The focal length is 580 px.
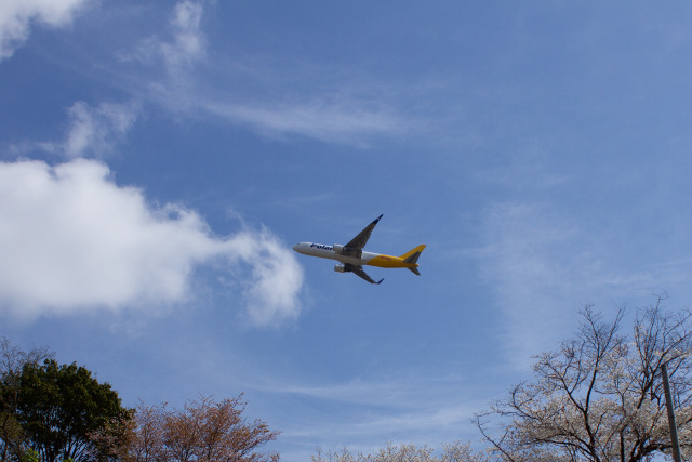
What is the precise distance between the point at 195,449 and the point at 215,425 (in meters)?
1.60

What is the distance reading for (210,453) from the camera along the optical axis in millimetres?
30188

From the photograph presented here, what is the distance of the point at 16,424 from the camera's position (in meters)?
40.6

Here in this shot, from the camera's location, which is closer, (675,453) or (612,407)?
(675,453)

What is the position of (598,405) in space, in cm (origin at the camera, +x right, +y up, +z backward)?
(1214, -837, -2802)

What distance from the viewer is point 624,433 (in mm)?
25844

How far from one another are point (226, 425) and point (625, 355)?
20387mm

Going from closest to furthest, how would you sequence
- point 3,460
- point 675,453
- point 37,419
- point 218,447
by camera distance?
1. point 675,453
2. point 218,447
3. point 3,460
4. point 37,419

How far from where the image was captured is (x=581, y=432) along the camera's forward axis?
2683 cm

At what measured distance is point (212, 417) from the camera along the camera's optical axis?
30.7 meters

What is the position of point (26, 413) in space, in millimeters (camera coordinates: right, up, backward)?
(-24428, -13970, -44531)

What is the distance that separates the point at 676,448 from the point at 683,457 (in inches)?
375

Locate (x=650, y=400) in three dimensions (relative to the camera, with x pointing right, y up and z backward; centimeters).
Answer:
(1323, -738, -2531)

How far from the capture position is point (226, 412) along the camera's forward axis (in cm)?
3127

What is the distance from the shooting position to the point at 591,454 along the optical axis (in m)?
25.1

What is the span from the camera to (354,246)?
49.6m

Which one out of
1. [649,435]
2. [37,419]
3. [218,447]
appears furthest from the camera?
[37,419]

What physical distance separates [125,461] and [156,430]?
2241 mm

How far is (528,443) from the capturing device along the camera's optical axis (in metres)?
27.2

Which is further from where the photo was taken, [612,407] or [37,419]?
[37,419]

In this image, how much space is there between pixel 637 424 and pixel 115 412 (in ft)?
129

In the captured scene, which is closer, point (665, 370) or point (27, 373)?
point (665, 370)

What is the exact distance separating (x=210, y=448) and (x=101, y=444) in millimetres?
13904
